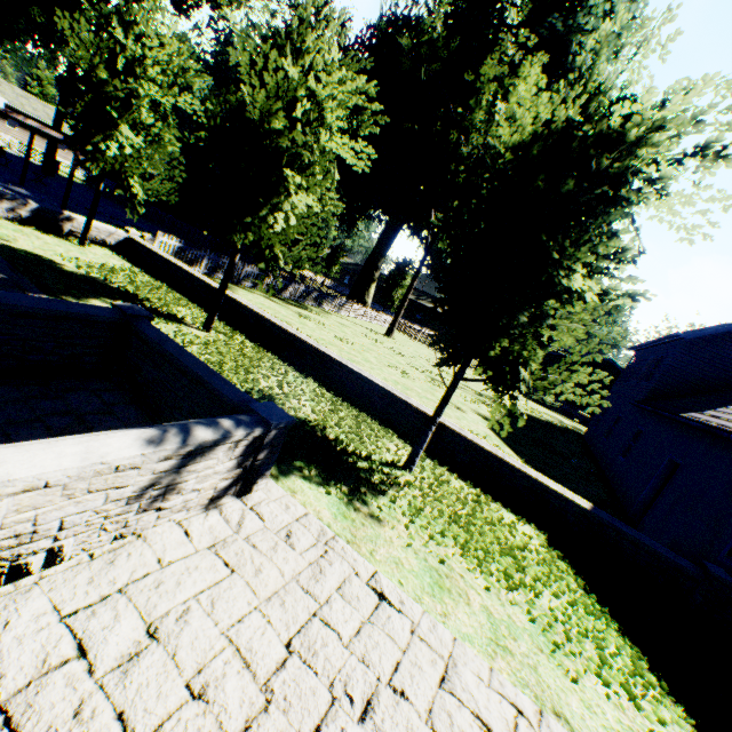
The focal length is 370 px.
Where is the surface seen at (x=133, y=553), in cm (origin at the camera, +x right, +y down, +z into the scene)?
(-201, 162, 316)

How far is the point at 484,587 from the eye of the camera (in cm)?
484

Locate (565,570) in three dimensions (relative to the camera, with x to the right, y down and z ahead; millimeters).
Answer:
(3421, 3499, 6273)

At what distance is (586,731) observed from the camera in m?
3.50

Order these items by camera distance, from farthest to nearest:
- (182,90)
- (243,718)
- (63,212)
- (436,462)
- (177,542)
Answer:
(182,90), (63,212), (436,462), (177,542), (243,718)

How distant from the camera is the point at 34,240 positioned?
10.8 m

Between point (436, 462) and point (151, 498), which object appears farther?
point (436, 462)

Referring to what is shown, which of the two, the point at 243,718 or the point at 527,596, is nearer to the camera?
the point at 243,718

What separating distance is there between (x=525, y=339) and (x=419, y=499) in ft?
10.6

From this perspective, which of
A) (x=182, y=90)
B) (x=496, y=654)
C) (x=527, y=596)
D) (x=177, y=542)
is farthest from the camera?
(x=182, y=90)

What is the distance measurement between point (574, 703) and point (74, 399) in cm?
672

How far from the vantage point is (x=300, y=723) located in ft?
8.35

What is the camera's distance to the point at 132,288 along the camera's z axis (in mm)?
10508

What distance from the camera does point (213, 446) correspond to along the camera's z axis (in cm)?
364

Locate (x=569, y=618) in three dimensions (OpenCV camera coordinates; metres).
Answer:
(2.78, 3.45, 5.01)

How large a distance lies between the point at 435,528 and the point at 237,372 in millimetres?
5180

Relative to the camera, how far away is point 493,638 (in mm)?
4086

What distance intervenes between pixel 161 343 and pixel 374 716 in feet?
15.8

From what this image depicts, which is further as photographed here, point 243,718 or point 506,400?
point 506,400

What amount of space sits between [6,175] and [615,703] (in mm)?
31488

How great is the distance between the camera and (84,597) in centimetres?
268

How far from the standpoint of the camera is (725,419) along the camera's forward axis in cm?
941

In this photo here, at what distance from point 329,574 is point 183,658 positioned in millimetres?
1600
